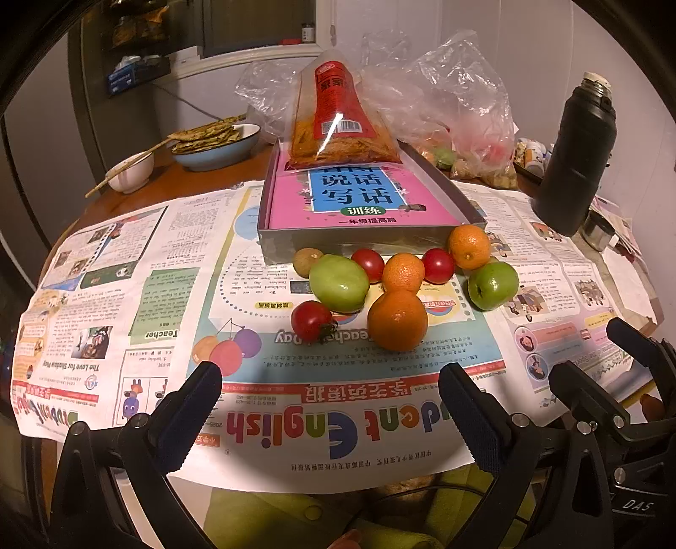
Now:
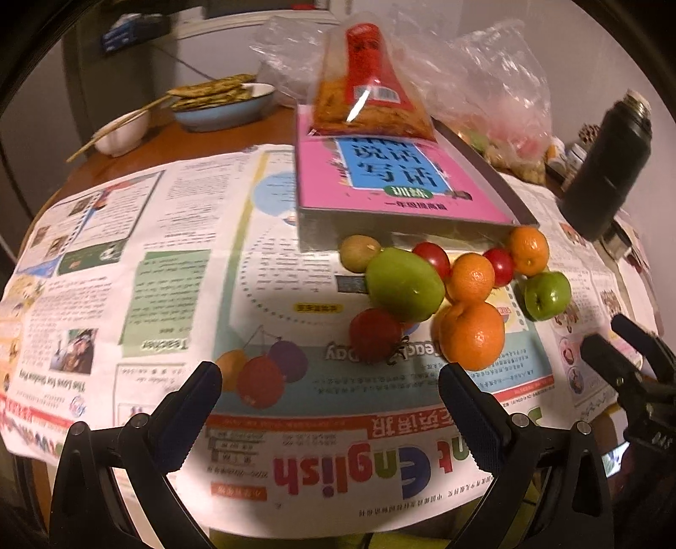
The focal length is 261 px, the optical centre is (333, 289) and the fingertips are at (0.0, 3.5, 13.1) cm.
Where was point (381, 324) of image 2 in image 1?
[312, 312]
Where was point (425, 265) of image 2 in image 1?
[351, 265]
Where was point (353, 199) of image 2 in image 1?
[312, 221]
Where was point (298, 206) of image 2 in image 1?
[258, 229]
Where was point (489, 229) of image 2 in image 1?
[433, 232]
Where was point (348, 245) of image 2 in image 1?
[297, 256]
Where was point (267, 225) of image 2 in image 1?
[243, 247]
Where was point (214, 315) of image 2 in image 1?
[198, 313]
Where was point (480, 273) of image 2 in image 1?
[404, 267]
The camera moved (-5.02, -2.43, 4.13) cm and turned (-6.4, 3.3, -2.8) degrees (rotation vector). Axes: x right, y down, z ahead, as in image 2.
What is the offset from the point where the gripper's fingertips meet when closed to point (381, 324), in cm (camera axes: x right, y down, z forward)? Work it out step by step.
Match in image 1: (312, 312)
Lens distortion: small
Corrected for the turn = (312, 312) rotated by (6.4, -3.3, 2.8) degrees = (296, 281)
Disparity in x = 296 - 381 = -85 px
Pixels from centre = 296 - 333 = -37 px
Depth = (focal length * move right - pixels from centre * move ahead) / disparity = (261 * (-5.02) - (-37) * 4.13) / (-85) = (-1310.22 - (-152.81)) / (-85) = -1157.41 / (-85) = 13.6 cm
Right of the camera = (x - centre x) * depth / focal length = (381 - 333) * 13.6 / 261 = 2.5 cm
Down from the camera = (y - centre y) * depth / focal length = (324 - 289) * 13.6 / 261 = 1.8 cm
Offset = (right, down, depth) - fingertips = (2.5, 1.8, 13.6) - (0.0, 3.5, 13.1) = (2.5, -1.7, 0.5) cm
Is that point where the fingertips would close? maybe
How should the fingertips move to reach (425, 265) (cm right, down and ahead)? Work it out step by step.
Match in image 1: (351, 265)
Lens distortion: small
Corrected for the turn = (351, 265) rotated by (6.4, -3.3, 2.8) degrees = (338, 236)
Disparity in x = 338 - 425 = -87 px
Pixels from centre = 338 - 333 = 5 px
Depth = (focal length * move right - pixels from centre * move ahead) / disparity = (261 * (-5.02) - 5 * 4.13) / (-87) = (-1310.22 - 20.65) / (-87) = -1330.87 / (-87) = 15.3 cm
Right of the camera: about 5.7 cm
Down from the camera: about -1.5 cm
Offset = (right, down, depth) - fingertips = (5.7, -1.5, 15.3) - (0.0, 3.5, 13.1) = (5.7, -5.0, 2.2) cm
Is that point where the fingertips would close? no
